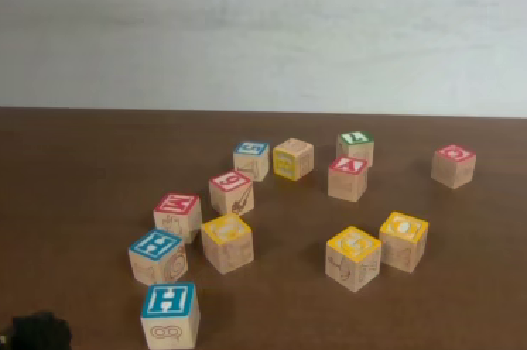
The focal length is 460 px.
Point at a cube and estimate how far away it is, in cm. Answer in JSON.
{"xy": [171, 312], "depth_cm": 27.9}
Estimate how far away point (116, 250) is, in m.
0.381
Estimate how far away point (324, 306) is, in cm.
32.3
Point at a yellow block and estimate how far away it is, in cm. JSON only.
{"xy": [353, 242], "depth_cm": 33.8}
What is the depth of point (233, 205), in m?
0.419
